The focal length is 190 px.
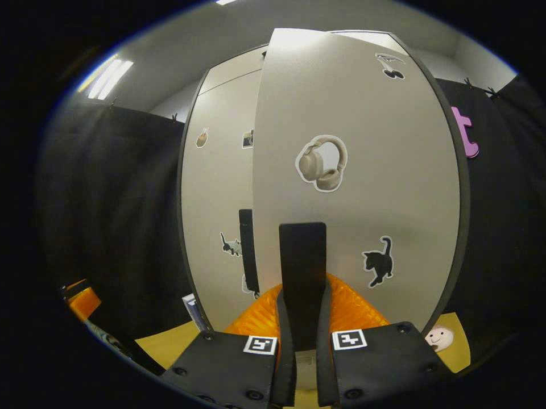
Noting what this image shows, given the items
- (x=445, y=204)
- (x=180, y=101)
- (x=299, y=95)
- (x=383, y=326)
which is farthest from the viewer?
(x=180, y=101)

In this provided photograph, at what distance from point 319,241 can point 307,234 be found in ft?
0.036

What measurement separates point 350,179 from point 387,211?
50mm

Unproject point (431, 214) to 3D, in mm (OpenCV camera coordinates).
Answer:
(146, 10, 121)

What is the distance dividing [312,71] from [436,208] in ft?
0.748

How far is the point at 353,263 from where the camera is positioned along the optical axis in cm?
15.8

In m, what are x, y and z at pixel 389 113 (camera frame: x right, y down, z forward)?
(0.115, -0.110, 0.138)

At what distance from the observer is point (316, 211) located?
0.169m

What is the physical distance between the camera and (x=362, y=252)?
155 millimetres

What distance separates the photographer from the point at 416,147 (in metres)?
0.129

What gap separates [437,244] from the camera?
4.64 inches

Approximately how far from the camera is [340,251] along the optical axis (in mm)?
162

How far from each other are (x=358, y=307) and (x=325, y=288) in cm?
3.6

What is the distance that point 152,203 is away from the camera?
802mm

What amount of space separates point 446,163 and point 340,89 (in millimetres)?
147

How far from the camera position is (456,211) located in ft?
0.365

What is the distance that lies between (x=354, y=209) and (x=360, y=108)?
12.2cm

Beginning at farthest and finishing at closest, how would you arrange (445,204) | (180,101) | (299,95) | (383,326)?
(180,101), (299,95), (445,204), (383,326)

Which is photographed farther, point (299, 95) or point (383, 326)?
point (299, 95)

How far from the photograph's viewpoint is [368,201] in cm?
15.1

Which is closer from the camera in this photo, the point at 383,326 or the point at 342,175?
the point at 383,326

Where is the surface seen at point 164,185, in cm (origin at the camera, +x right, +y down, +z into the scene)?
(-61.7, -12.2, 88.8)
